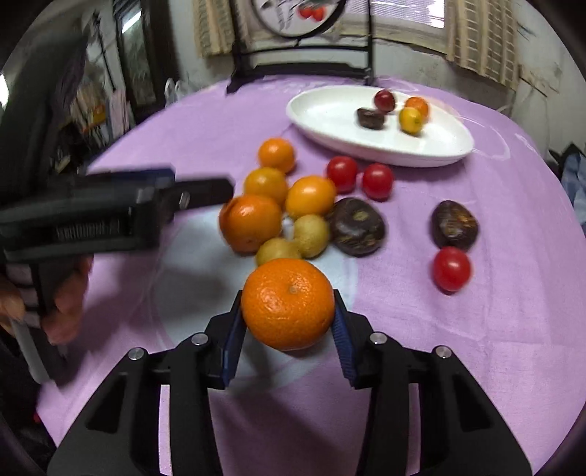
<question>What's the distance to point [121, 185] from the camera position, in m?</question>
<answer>0.061</answer>
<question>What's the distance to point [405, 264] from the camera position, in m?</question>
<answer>0.142</answer>
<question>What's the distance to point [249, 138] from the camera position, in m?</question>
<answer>0.274</answer>
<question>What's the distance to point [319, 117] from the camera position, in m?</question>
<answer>0.291</answer>
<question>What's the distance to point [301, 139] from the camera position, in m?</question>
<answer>0.256</answer>
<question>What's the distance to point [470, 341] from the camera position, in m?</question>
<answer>0.098</answer>
